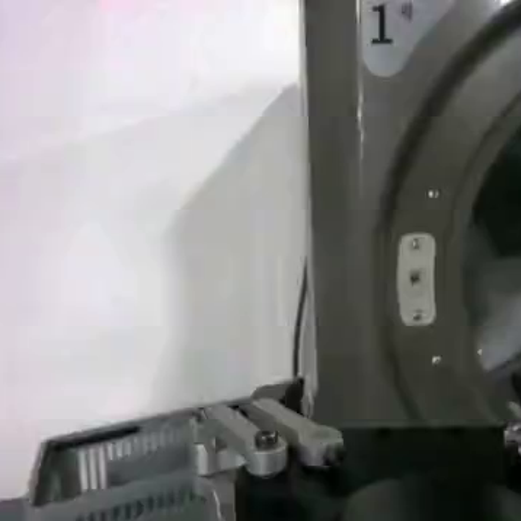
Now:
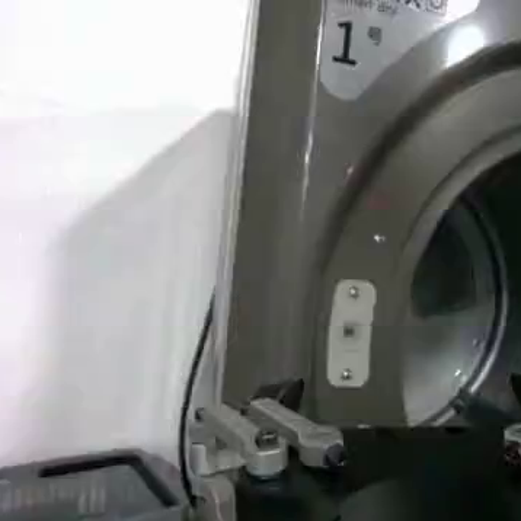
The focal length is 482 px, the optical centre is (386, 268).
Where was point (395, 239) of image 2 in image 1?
[447, 193]
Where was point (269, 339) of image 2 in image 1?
[347, 292]
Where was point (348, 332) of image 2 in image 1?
[414, 279]
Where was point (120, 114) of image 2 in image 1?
[207, 102]
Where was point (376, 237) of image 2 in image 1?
[430, 194]
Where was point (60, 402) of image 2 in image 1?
[197, 356]
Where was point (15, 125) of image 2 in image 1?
[128, 128]
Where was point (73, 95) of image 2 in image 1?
[168, 92]
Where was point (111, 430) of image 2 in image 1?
[240, 376]
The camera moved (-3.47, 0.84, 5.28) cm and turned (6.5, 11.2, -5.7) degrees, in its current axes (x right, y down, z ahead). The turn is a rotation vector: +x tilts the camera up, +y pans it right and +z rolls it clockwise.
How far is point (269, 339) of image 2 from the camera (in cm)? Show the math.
Match in image 1: (347, 292)
Lens distortion: small
Corrected for the turn = (347, 292) rotated by (-6.5, -11.2, 5.7) degrees = (243, 340)
Disparity in x = 243 - 269 = -26 px
Pixels from centre = 243 - 386 = -143 px
Depth = (focal length · move right - pixels from centre · move ahead) / disparity = (482 · (-3.47) - (-143) · 5.28) / (-26) = (-1672.54 - (-755.04)) / (-26) = -917.5 / (-26) = 35.3 cm
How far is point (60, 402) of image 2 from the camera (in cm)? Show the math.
Match in image 1: (197, 356)
Lens distortion: small
Corrected for the turn = (197, 356) rotated by (-6.5, -11.2, 5.7) degrees = (58, 400)
Disparity in x = 58 - 60 = -2 px, too small to triangulate
Depth ≈ 89.7 cm
